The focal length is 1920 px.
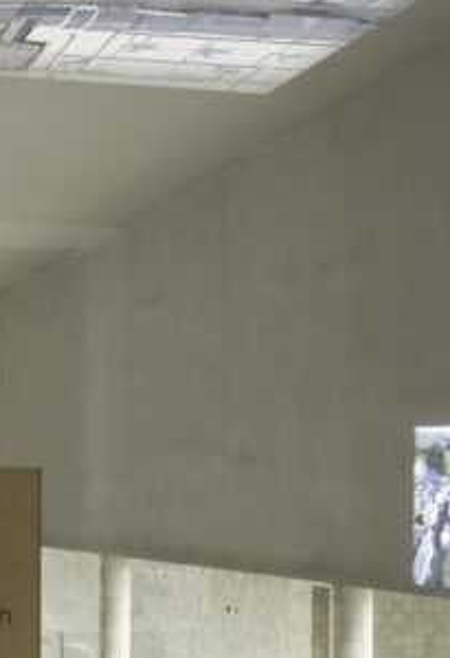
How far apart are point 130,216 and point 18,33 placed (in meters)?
5.92

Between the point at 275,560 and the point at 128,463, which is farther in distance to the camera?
the point at 128,463

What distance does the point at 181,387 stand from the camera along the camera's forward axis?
52.9 feet

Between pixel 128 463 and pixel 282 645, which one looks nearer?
pixel 128 463

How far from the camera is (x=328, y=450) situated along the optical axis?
13.5m

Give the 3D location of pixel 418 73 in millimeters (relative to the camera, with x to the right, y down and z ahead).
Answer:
(1223, -1619, 12361)

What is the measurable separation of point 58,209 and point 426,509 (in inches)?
222

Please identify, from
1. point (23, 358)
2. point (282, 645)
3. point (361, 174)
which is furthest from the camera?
point (282, 645)

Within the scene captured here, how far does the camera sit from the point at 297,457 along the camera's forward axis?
14014mm

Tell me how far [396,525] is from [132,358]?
5.20 metres

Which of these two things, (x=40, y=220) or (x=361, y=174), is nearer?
(x=361, y=174)

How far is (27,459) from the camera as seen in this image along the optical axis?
19.8 m

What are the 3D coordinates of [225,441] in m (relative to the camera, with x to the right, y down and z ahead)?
(0.00, 0.89, 15.20)

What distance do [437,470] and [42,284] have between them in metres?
8.32

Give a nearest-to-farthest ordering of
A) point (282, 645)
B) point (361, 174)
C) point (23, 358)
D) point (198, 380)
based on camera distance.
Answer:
point (361, 174)
point (198, 380)
point (23, 358)
point (282, 645)

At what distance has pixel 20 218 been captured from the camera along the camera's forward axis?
16.8 m

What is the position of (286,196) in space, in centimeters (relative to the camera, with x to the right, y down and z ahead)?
(45, -98, 1435)

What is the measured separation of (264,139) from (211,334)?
184cm

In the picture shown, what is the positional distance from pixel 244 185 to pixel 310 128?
1.29 metres

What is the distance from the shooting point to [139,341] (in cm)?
1710

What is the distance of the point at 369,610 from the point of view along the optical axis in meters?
15.4

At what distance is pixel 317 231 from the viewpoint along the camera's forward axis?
545 inches

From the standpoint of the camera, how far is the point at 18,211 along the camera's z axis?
652 inches
